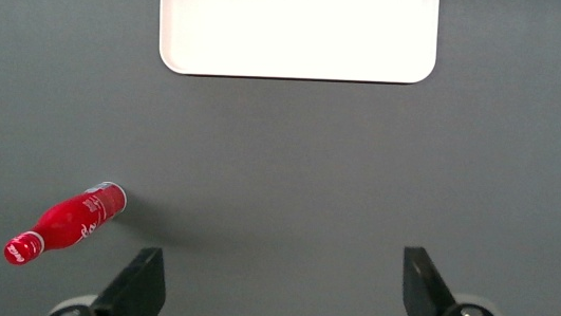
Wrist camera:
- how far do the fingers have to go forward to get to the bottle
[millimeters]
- 303 mm along the approach axis.
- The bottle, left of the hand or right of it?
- Left, judging by the image.
